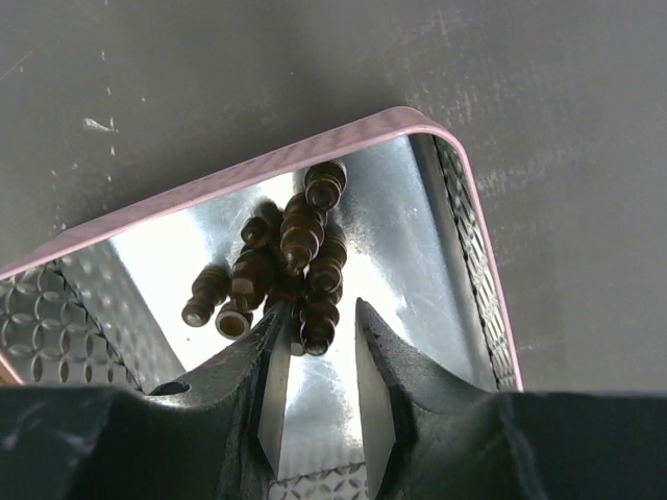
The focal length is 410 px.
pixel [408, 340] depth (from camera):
19 centimeters.
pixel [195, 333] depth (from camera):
20 centimeters.
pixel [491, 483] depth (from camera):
3 centimeters.
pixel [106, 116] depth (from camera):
16 centimeters.
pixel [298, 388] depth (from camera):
21 centimeters.
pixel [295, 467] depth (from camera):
23 centimeters.
